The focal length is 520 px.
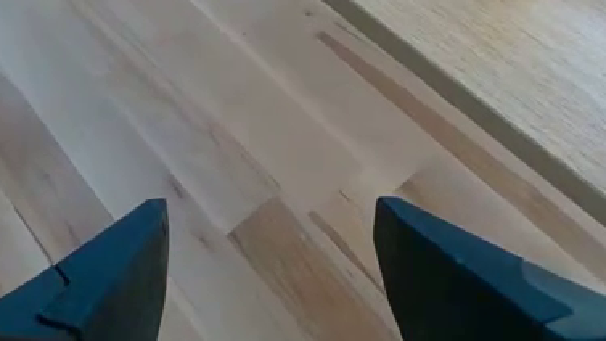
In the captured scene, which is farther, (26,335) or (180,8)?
(180,8)

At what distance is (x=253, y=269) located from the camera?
0.292m

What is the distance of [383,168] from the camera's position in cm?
31.9

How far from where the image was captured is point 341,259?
29.7cm

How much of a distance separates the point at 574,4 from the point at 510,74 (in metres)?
0.039

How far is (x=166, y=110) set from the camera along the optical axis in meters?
0.328

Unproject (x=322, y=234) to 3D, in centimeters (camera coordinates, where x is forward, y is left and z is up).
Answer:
(30.2, -1.0, -3.5)

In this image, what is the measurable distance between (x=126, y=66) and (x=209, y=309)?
17.1 cm

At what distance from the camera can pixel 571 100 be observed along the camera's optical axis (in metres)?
0.171

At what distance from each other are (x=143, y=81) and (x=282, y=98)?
9.4 cm

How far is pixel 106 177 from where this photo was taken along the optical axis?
30.8 cm

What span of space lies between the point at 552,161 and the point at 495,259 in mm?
95

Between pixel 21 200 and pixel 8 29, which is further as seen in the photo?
pixel 8 29

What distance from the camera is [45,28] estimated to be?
351mm

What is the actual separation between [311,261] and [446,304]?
21.4 centimetres

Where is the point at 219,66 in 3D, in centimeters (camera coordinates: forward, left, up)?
(34.3, 5.7, 7.0)

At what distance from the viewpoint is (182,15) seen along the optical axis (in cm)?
35.9

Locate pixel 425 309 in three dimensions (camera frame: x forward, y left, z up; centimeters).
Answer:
(9.0, -1.9, -2.2)

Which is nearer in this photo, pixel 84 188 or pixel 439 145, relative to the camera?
pixel 84 188

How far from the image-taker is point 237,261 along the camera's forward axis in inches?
11.53

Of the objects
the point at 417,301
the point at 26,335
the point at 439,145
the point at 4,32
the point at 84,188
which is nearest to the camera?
the point at 26,335

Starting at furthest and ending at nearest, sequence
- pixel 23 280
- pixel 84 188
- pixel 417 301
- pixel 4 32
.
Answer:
pixel 4 32
pixel 84 188
pixel 23 280
pixel 417 301

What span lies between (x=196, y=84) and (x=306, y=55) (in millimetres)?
76
